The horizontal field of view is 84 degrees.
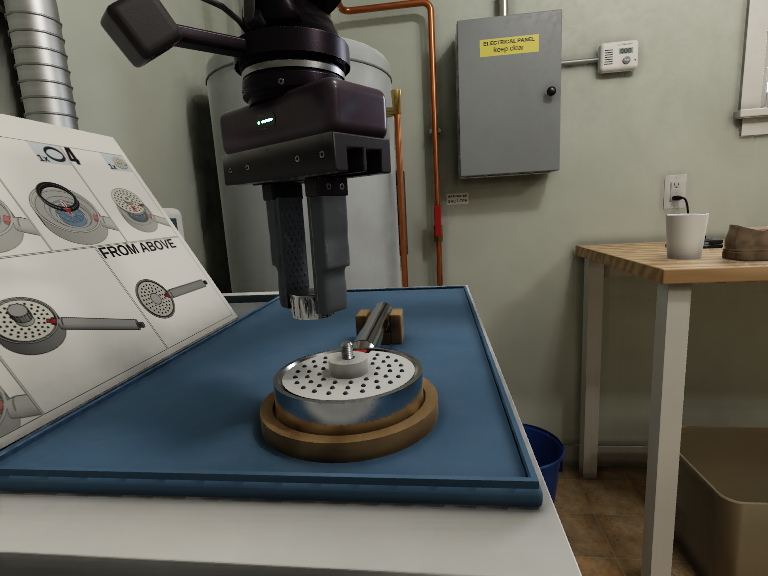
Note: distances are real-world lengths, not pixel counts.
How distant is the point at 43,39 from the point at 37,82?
0.227ft

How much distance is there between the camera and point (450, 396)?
315 millimetres

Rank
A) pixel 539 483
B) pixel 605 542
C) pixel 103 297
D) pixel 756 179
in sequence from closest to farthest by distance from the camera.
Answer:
1. pixel 539 483
2. pixel 103 297
3. pixel 605 542
4. pixel 756 179

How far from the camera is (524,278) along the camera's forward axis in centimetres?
161.1

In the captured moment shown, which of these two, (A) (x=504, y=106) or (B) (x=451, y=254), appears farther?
(B) (x=451, y=254)

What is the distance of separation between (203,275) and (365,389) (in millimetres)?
426

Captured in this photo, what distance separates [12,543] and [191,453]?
84 millimetres

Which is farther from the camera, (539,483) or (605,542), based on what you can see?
(605,542)

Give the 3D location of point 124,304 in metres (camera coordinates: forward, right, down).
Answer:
(0.446, -0.270, 0.017)

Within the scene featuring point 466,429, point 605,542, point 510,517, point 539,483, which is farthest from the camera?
point 605,542

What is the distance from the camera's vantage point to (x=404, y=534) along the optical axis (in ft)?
0.646

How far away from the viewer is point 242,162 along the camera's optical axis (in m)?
0.277

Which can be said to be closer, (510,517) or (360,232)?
(510,517)

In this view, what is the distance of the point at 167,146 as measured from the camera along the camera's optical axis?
1.115 m

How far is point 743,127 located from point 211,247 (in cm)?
177.2

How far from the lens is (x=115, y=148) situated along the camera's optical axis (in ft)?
1.919

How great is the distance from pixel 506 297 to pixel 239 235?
999 millimetres

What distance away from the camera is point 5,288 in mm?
346

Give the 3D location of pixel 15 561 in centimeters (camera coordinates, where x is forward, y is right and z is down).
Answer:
(20.1, -17.2, 12.8)

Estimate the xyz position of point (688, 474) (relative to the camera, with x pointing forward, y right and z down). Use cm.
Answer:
(120.3, 85.3, 52.3)

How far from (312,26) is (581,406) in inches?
66.87

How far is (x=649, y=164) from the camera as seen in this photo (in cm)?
148.9

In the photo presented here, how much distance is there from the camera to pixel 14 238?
0.377 metres
